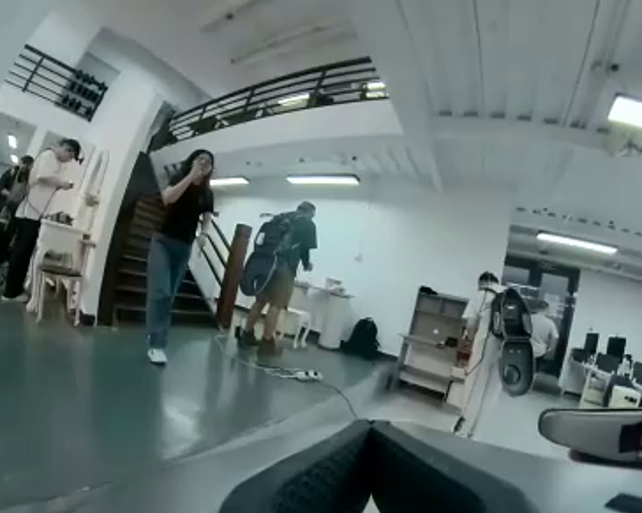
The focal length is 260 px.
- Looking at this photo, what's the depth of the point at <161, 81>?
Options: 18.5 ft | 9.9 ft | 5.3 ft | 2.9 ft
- 18.5 ft
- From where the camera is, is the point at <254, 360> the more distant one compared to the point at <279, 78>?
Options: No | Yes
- No
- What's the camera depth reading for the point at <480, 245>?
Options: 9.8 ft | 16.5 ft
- 9.8 ft
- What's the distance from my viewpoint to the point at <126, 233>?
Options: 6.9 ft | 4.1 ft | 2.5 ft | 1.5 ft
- 6.9 ft
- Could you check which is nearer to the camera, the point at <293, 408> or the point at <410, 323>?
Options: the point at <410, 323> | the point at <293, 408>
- the point at <293, 408>
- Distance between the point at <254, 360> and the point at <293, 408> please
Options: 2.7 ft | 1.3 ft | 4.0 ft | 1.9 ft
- 2.7 ft
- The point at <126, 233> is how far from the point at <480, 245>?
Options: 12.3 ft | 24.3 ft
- 12.3 ft
